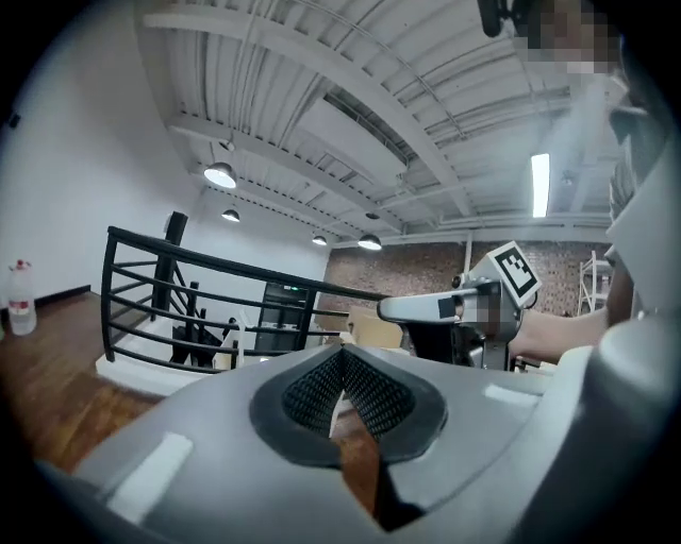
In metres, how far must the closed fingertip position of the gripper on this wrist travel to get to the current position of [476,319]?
0.126

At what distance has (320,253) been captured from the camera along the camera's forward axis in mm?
6846

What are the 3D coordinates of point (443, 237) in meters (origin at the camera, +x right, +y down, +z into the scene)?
(2.456, -0.739, 3.444)

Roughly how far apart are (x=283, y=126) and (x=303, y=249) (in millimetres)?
4757

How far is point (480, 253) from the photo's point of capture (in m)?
2.675

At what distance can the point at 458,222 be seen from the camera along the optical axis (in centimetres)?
286.0

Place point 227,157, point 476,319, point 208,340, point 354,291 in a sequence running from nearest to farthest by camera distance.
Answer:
point 476,319, point 354,291, point 227,157, point 208,340

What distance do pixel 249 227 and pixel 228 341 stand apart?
149.35 inches

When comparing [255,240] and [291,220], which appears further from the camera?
[291,220]

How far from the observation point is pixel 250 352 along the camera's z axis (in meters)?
0.985

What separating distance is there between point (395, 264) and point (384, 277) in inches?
21.05

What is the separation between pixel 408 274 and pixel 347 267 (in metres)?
2.744

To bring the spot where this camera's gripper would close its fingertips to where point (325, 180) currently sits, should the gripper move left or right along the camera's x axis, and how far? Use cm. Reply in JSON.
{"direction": "left", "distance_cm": 31.5}

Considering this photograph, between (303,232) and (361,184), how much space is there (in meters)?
3.755

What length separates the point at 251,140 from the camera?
2.114m

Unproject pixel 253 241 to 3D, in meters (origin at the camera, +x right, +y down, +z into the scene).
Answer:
(-3.110, -0.955, 5.335)

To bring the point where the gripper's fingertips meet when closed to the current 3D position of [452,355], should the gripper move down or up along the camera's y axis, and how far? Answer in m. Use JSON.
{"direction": "down", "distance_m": 0.048}

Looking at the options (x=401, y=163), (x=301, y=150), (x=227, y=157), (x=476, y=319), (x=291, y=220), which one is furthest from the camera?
(x=291, y=220)

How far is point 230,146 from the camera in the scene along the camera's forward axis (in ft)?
5.510

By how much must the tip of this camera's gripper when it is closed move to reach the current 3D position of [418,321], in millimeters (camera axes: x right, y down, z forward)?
(65, -3, 29)

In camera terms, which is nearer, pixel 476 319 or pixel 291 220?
pixel 476 319

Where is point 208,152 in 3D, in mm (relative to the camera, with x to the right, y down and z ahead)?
(-2981, -2617, 2527)

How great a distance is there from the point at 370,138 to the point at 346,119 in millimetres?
373

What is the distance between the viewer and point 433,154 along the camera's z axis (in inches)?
62.98

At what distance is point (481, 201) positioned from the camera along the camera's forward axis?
7.856 ft

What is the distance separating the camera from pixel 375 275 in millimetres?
5086
